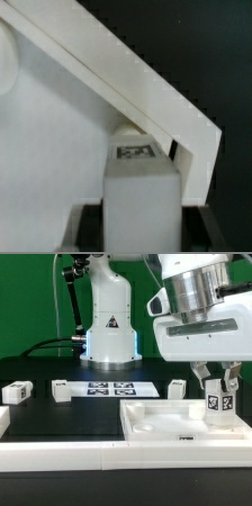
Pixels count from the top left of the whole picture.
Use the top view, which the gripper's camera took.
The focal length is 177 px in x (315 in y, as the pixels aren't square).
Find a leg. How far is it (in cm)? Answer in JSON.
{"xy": [141, 197], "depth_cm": 6.9}
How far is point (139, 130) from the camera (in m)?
0.144
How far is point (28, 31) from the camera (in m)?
0.120
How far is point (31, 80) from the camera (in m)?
0.146
